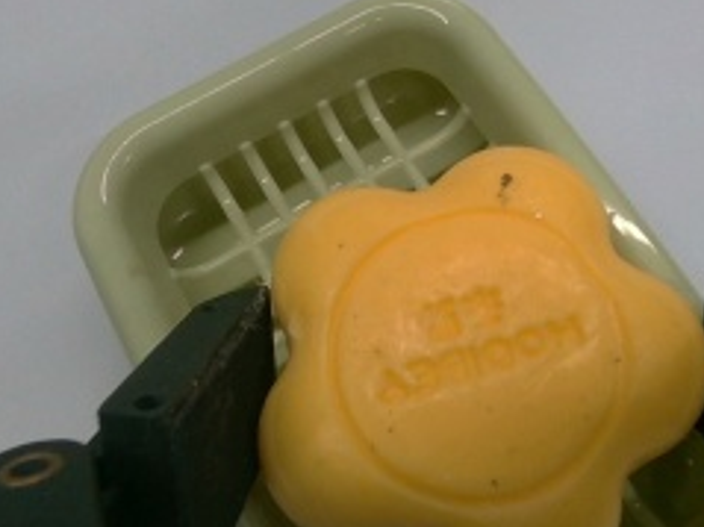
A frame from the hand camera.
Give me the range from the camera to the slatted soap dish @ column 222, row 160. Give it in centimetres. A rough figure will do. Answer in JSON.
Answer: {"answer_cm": 13}
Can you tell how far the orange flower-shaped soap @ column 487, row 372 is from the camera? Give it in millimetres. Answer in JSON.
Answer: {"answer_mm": 69}
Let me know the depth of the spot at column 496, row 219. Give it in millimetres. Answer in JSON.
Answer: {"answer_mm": 74}
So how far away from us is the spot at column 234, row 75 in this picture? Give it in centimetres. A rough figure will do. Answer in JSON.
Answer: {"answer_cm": 12}
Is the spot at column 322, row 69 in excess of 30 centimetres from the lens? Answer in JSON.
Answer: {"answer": false}
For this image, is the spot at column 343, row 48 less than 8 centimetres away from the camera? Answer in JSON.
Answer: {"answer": false}
